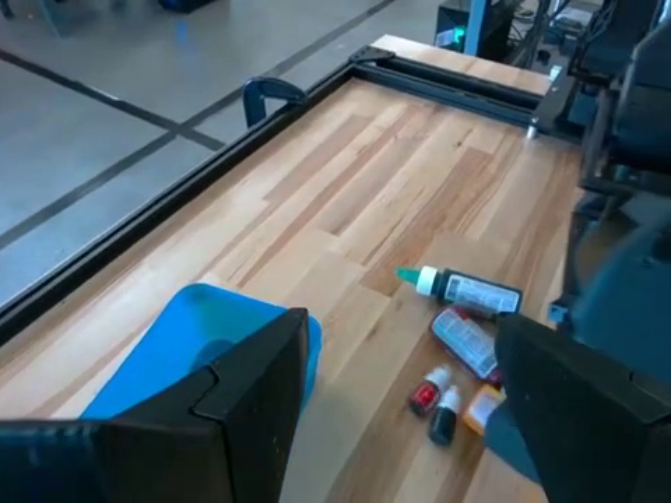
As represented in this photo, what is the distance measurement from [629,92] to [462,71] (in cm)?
58.6

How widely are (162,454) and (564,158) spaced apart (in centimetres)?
67.7

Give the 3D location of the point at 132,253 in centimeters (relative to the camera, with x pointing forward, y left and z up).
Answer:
(50.8, 22.0, -0.2)

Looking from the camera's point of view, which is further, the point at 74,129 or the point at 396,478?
the point at 74,129

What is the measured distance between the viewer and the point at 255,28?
128.15 inches

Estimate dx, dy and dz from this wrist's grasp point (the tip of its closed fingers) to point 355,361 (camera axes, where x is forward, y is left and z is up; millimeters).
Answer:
(297, 0, -78)

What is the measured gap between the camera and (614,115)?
0.786 ft

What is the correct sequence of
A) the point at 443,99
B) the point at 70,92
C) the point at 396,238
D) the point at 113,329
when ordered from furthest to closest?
the point at 70,92 > the point at 443,99 > the point at 396,238 > the point at 113,329

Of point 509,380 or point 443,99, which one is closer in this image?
point 509,380

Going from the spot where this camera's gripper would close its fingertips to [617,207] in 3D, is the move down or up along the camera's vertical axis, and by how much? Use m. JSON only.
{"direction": "up", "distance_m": 0.043}

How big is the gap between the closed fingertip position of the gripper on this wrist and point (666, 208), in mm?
144

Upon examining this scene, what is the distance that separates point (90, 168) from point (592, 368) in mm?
2394

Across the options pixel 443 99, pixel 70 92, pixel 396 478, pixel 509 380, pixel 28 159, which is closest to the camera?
pixel 509 380

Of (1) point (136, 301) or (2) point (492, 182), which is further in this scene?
(2) point (492, 182)

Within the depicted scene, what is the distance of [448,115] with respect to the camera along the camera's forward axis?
0.695m

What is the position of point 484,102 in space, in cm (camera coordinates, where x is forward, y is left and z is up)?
(68.9, -23.2, 23.1)

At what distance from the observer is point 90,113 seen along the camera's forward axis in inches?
97.22

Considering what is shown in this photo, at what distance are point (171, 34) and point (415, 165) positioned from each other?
3.178 meters

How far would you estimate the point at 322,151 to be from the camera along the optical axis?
0.629 meters

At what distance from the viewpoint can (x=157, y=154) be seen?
219.6 centimetres

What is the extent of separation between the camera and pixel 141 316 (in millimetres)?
450

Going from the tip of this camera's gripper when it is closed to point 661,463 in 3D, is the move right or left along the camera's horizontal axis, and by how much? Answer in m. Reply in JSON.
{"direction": "right", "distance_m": 0.023}

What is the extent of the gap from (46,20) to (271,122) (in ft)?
11.856

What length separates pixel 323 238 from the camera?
1.685 feet

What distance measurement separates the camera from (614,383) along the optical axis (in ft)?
0.218

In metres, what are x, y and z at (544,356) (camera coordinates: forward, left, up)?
(0.080, -0.038, -0.019)

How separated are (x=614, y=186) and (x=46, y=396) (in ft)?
1.481
